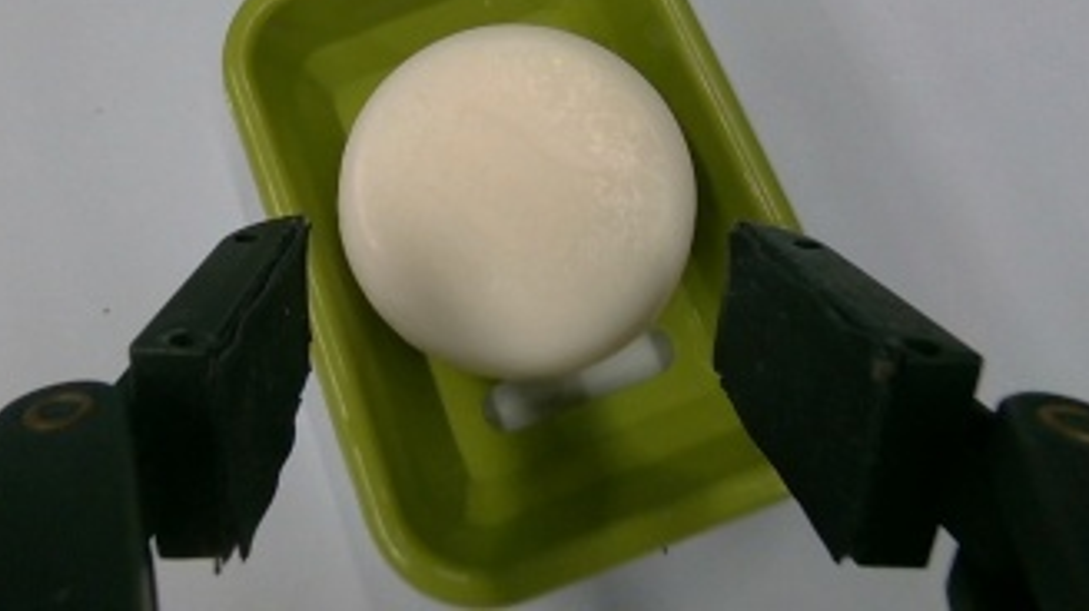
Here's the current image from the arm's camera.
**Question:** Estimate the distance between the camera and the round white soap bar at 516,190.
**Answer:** Its depth is about 12.3 cm.

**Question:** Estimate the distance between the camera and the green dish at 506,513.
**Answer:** Its depth is about 14.1 cm.

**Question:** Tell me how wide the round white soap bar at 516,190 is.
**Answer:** 6.2 cm wide.

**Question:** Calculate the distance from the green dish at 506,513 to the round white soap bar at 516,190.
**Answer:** It's about 6.5 cm.

